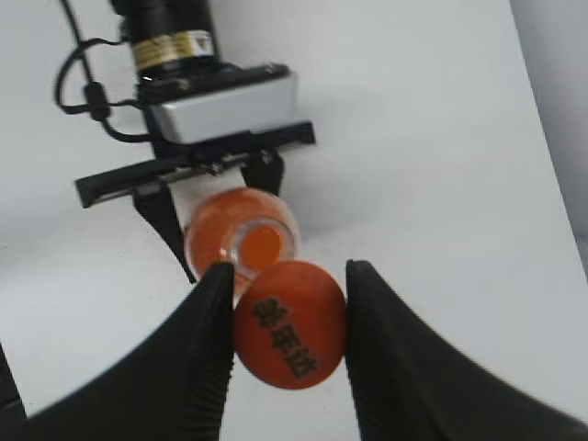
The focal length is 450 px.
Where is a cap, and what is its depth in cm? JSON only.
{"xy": [289, 323], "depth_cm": 10.3}
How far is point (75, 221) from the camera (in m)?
0.380
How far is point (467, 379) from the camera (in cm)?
6.9
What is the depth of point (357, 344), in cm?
10.2
